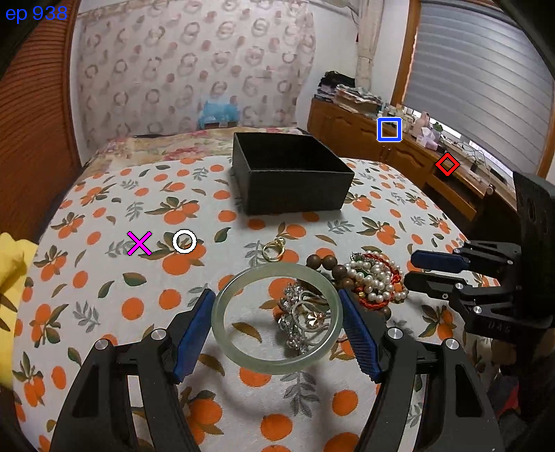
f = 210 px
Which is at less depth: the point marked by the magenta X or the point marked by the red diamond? point marked by the magenta X
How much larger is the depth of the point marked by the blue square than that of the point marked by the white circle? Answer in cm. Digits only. 108.3
